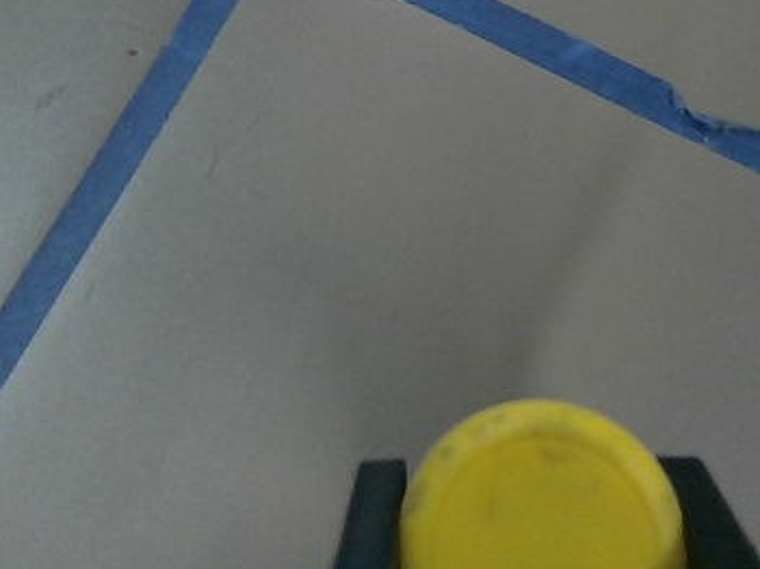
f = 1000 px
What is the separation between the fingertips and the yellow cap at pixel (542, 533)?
35 millimetres.
